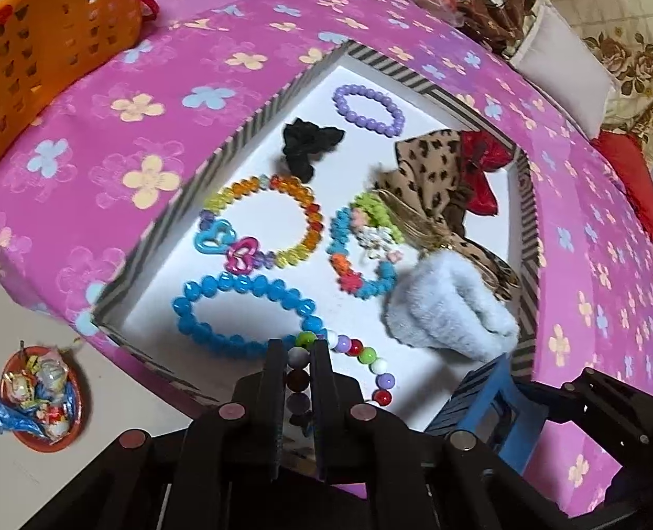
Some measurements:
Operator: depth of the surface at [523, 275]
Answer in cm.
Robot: 22.0
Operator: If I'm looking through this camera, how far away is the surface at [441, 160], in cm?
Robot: 18.8
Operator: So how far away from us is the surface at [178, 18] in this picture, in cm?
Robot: 26.5
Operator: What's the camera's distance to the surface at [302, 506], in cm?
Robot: 13.1
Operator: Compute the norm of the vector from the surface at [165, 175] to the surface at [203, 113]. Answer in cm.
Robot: 6.6
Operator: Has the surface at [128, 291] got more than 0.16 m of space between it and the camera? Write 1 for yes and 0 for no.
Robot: 0
